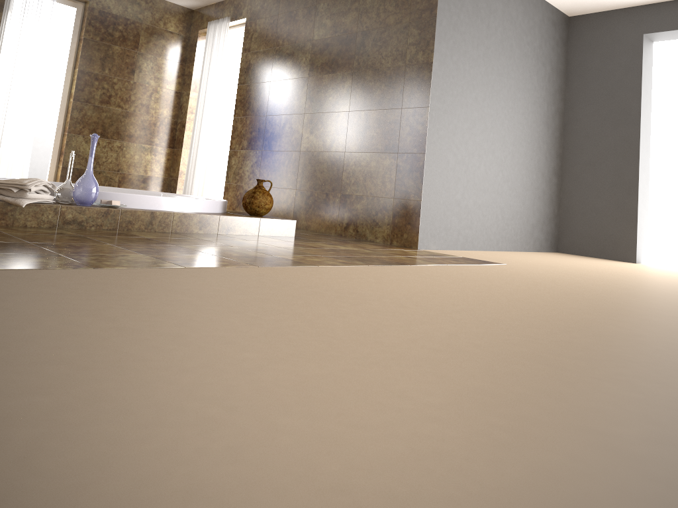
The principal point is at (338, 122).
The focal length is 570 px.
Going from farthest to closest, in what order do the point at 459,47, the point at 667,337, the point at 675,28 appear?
the point at 675,28 > the point at 459,47 > the point at 667,337

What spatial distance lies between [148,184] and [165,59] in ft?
5.00

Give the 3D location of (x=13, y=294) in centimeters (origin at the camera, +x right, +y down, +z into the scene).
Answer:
(-78, 41, 137)

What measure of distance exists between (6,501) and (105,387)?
1.03ft

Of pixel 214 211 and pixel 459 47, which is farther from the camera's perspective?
pixel 459 47

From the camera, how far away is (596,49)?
5.89 meters

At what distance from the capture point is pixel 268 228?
13.2 ft

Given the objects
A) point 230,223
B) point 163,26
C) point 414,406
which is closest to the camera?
point 414,406

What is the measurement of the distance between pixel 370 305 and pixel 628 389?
2.55 ft

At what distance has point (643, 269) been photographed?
4.59 metres

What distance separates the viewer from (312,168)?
17.0 feet

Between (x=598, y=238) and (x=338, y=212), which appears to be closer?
(x=338, y=212)

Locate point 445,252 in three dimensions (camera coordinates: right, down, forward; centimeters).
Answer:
(79, 96, 424)

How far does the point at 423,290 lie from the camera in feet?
7.02

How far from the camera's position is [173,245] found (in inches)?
111

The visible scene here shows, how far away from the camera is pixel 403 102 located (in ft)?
14.9

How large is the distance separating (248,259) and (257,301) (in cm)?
96

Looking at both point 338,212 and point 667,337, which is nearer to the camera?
point 667,337

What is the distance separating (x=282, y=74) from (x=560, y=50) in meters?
2.91

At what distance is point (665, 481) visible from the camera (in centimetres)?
71

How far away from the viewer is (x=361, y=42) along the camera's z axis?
5.01m

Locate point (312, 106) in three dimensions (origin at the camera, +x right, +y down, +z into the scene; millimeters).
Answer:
(-250, -153, 5332)

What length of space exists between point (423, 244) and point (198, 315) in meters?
3.10
